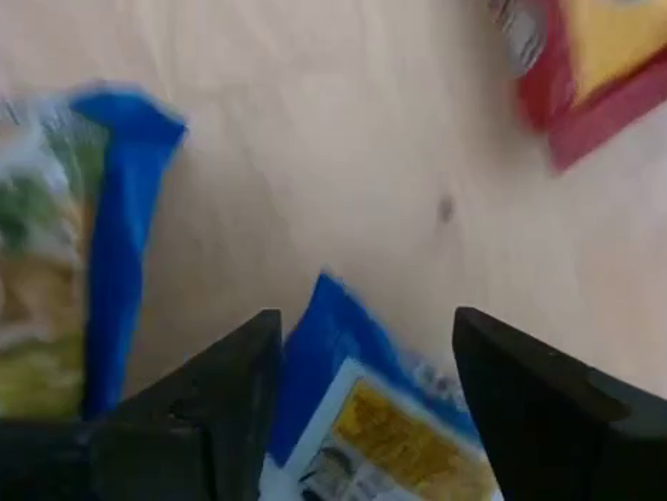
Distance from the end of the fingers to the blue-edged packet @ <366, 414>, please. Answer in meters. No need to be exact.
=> 0.02 m.
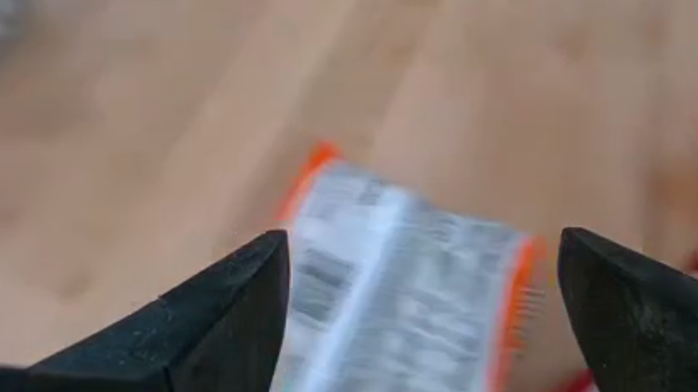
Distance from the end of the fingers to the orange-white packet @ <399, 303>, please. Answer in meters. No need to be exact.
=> 0.11 m.
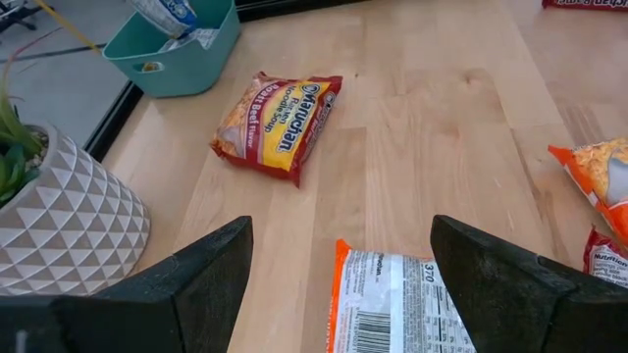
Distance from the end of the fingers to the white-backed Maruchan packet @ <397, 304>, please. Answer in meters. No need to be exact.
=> 0.12 m.
